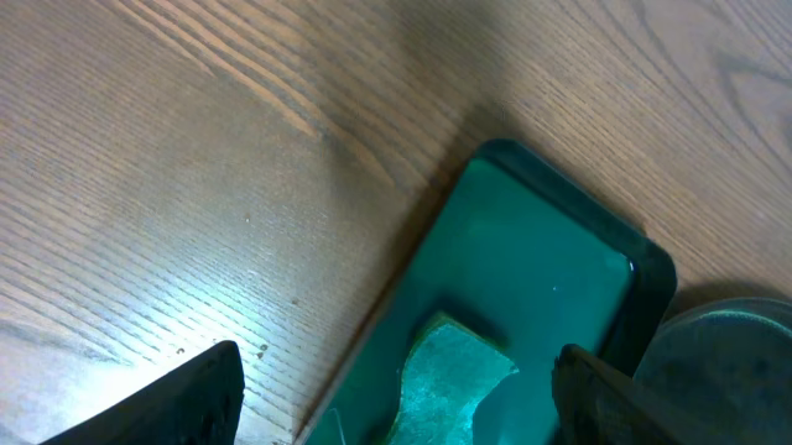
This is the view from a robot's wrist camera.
Operator: how far left or right do the fingers have to go to be in line with the green tray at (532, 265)
A. 10 centimetres to the left B. 10 centimetres to the right
Robot: B
Operator: Estimate depth: the green tray.
A. 31 centimetres B. 17 centimetres
Robot: A
